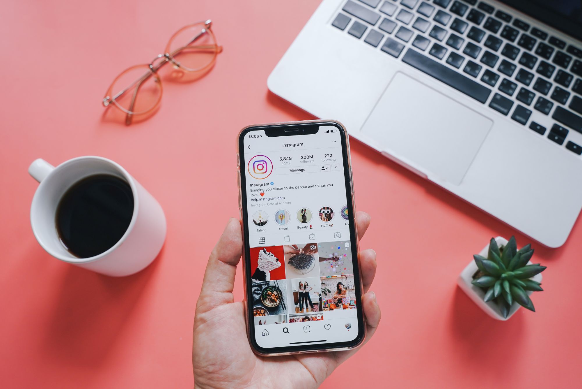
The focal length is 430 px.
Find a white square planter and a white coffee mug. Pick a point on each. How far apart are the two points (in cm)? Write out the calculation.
White square planter: at (480, 293), depth: about 33.6 cm
White coffee mug: at (131, 241), depth: about 31.1 cm
Offset across the image: about 26.5 cm
Depth offset = 33.6 - 31.1 = 2.5 cm
Distance = sqrt(offset across the image^2 + depth offset^2) = sqrt(26.5^2 + 2.5^2) = 26.6 cm
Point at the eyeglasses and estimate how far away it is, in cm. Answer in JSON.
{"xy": [147, 79], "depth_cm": 41.6}
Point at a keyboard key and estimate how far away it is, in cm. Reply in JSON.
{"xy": [446, 75], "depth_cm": 39.1}
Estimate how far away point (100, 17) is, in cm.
43.4
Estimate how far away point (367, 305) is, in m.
0.298
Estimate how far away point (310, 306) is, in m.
0.301
